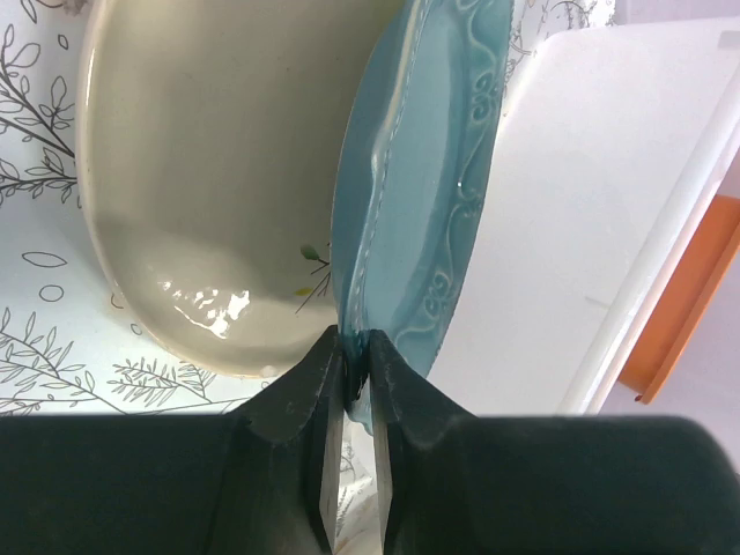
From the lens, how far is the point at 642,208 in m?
0.232

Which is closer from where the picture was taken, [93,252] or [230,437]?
[230,437]

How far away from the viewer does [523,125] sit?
0.975 feet

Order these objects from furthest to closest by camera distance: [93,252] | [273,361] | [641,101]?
[641,101] → [273,361] → [93,252]

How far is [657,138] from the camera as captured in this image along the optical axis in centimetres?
23.6

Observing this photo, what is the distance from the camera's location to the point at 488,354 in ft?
0.892

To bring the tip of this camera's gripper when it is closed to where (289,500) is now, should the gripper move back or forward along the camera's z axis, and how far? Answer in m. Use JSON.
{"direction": "back", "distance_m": 0.094}

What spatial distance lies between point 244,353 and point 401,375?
0.120 meters

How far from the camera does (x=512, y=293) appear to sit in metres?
0.273

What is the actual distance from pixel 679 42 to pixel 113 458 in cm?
32.1

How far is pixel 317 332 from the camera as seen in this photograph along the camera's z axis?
0.239m

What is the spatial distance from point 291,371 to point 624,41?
29.0 cm

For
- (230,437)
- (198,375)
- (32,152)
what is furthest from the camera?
(198,375)

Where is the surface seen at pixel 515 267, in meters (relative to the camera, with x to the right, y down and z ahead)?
(0.094, -0.009, 0.277)

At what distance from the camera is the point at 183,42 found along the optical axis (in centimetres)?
13.1

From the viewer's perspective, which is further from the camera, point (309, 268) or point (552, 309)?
point (552, 309)

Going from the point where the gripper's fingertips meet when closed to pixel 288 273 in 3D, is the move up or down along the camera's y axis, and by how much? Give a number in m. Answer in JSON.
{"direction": "up", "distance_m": 0.022}

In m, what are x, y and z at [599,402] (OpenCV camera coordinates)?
(0.124, 0.063, 0.233)

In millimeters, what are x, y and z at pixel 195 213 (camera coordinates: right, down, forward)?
(-59, -24, 161)

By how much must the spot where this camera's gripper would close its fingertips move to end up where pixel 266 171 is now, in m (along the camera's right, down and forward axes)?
(-0.035, -0.061, 0.027)

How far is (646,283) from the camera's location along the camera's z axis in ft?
0.730

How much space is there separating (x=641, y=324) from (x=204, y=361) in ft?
0.692

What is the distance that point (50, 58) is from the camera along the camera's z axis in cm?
11.1

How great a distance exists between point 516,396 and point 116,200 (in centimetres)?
21.7

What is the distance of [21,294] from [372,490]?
373 mm

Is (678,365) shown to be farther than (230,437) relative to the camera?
Yes

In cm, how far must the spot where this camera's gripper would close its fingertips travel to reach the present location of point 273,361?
8.4
